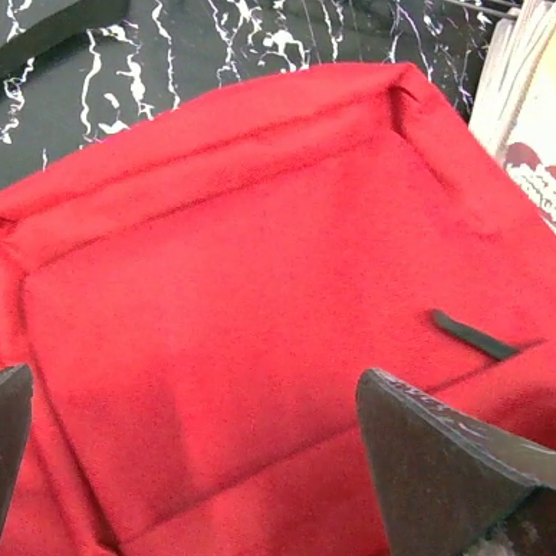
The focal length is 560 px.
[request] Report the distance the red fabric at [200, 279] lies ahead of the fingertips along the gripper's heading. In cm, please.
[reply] 13.5 cm more.
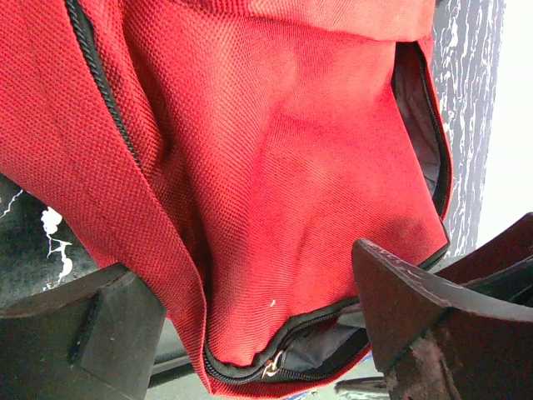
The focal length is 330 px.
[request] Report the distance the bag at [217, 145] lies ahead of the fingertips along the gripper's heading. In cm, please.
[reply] 1.2 cm more.
